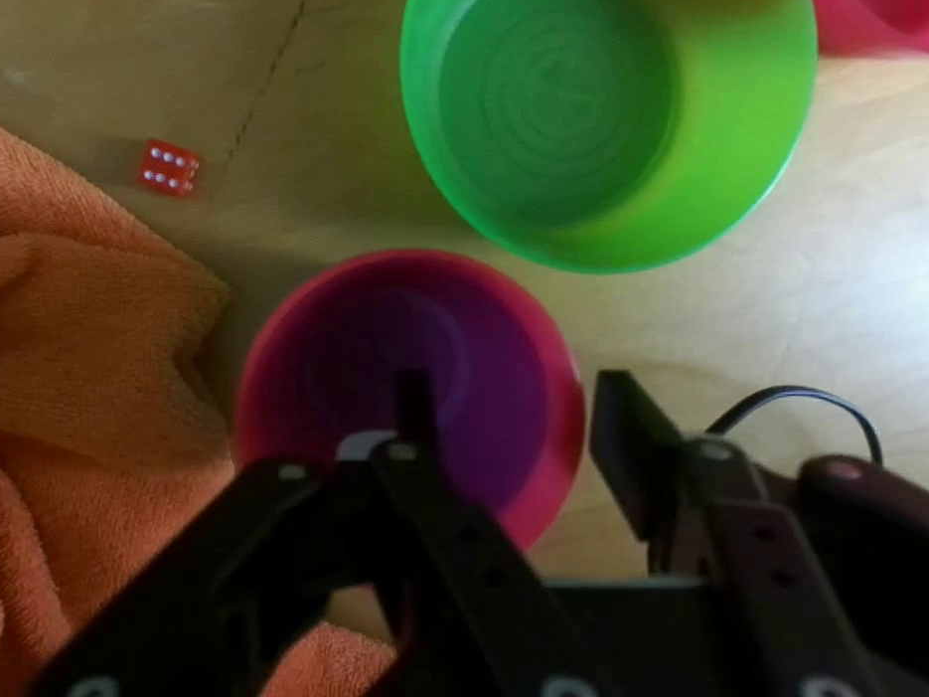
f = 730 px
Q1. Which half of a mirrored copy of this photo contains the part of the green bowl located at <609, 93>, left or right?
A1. Left

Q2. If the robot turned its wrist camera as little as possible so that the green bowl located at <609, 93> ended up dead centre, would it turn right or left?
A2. Right

